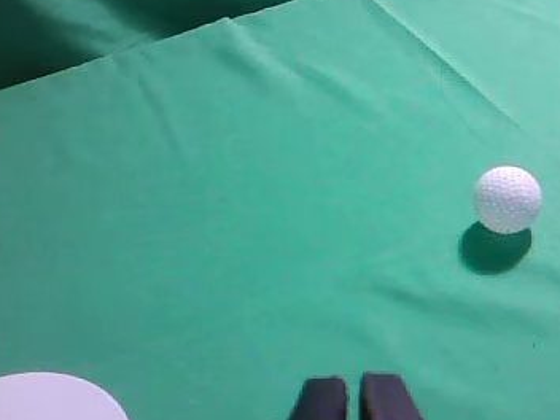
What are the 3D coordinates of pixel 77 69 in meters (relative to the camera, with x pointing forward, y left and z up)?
(0.716, 0.178, 0.124)

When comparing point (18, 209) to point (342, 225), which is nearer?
point (342, 225)

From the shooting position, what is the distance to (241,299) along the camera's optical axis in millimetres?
460

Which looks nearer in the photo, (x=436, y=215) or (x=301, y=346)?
(x=301, y=346)

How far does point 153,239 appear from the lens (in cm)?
51.8

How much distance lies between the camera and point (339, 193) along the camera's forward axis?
0.521 m

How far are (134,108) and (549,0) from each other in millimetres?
368

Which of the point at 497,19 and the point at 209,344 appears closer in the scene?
the point at 209,344

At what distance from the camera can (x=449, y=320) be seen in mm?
420

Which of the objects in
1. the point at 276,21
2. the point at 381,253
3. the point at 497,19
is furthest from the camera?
the point at 276,21

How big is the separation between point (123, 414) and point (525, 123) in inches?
13.16

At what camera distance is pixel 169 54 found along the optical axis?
27.88 inches

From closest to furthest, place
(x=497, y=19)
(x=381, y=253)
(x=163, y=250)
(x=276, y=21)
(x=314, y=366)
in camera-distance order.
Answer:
(x=314, y=366), (x=381, y=253), (x=163, y=250), (x=497, y=19), (x=276, y=21)

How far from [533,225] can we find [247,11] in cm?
42.4

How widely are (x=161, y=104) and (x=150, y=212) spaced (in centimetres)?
13.8

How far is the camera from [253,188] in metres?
0.541

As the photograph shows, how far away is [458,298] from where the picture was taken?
0.430 metres

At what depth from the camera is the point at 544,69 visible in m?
0.594

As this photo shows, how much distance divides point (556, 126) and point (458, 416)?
9.91 inches

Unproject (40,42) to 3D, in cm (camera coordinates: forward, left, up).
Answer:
(72.5, 21.2, 14.9)

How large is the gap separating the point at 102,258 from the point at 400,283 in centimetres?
19.4

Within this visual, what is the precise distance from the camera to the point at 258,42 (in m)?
0.703

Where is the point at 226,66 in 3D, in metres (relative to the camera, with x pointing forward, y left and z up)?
(0.677, 0.045, 0.123)
